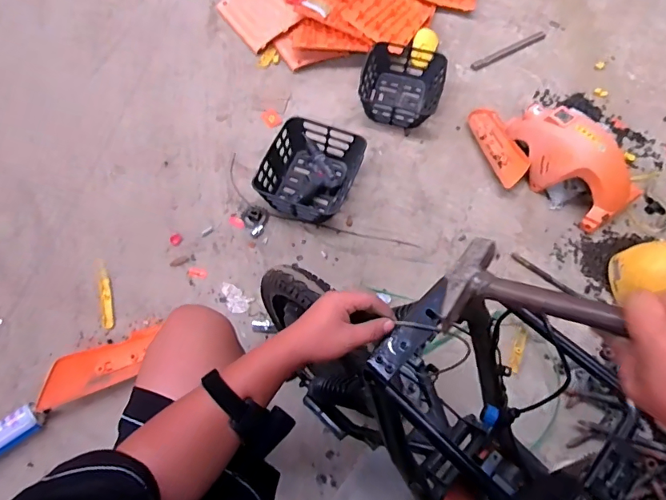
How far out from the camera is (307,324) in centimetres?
53.5

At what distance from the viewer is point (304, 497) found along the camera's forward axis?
102.4cm

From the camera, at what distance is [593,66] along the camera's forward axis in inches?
76.81

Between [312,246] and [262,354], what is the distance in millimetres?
841

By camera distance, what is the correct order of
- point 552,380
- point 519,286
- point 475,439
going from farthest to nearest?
point 552,380 → point 475,439 → point 519,286

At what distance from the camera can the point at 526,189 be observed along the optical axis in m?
1.546

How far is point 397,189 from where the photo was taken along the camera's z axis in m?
1.508

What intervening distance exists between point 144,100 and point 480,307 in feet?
4.608

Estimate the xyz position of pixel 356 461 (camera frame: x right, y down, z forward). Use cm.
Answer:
(5.3, 49.4, 105.7)

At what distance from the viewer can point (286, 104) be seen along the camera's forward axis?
1.665 metres

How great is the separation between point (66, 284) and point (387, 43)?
1.407 meters

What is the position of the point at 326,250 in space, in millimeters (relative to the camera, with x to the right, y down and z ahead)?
(-20, 1, 1338)

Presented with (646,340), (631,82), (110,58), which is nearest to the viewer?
(646,340)

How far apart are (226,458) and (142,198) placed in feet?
3.536

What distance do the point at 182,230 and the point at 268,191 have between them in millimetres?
284

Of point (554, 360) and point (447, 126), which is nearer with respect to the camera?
point (554, 360)

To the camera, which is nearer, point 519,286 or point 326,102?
point 519,286

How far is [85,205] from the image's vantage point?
132.4cm

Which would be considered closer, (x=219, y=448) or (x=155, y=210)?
(x=219, y=448)

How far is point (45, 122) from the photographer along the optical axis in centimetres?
147.7

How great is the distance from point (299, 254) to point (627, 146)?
4.233 ft

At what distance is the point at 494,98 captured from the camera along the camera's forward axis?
1.794 m

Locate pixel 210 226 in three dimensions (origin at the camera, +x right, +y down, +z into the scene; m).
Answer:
(-0.370, -0.071, 1.344)
